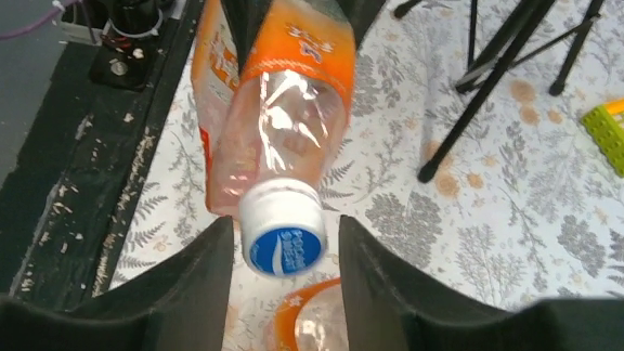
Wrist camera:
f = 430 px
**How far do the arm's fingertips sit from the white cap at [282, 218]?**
12 mm

